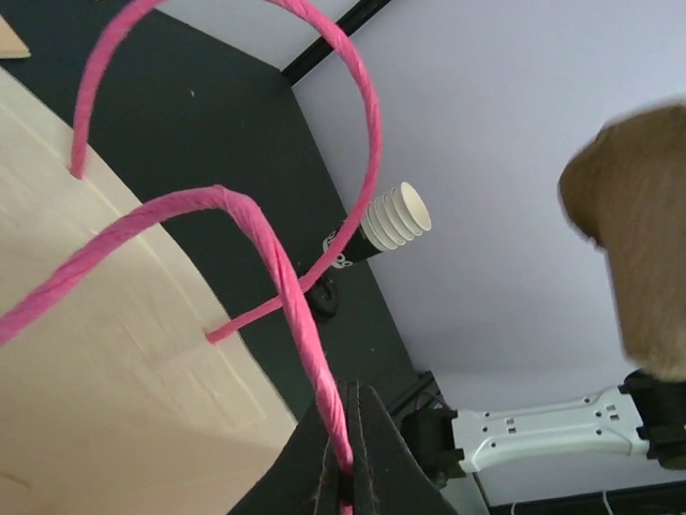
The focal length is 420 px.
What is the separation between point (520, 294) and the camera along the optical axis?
764 millimetres

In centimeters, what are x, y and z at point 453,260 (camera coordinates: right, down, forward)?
(21.3, 0.0, 82.2)

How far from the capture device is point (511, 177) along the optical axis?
756mm

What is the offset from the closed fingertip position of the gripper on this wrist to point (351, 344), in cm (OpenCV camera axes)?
(1.0, 10.4, 59.0)

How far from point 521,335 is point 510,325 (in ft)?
0.08

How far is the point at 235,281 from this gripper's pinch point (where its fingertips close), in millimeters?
468

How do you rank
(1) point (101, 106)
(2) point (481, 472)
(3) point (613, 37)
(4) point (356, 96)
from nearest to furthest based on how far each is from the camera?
1. (1) point (101, 106)
2. (3) point (613, 37)
3. (2) point (481, 472)
4. (4) point (356, 96)

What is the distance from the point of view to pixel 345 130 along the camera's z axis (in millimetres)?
925

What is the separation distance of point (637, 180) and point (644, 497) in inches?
31.78

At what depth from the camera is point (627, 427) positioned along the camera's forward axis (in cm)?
42.5

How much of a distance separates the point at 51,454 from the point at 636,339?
310 millimetres

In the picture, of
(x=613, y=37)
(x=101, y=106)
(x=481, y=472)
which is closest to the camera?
(x=101, y=106)

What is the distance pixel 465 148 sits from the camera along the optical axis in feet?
2.61

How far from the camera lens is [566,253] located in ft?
2.37

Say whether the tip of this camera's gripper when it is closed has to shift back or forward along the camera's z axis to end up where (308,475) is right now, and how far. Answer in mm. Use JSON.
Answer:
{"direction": "back", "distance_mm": 40}

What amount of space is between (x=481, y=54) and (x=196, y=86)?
1.666 feet

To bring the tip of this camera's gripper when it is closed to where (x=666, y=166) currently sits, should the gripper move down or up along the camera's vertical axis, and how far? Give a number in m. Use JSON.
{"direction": "up", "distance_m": 0.053}

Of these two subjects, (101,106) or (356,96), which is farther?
(356,96)

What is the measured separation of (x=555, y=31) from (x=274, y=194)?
54.7 centimetres

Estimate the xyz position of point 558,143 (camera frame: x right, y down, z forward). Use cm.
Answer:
(36.6, -20.0, 71.3)

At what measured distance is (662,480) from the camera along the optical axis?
667 millimetres

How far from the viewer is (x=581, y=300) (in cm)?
71.4

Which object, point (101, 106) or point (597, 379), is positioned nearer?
point (101, 106)

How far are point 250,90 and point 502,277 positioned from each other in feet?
1.90

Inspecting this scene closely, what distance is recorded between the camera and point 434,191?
83.1 centimetres

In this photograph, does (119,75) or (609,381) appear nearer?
(119,75)

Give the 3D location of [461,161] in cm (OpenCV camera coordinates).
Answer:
(22.3, -18.8, 80.0)
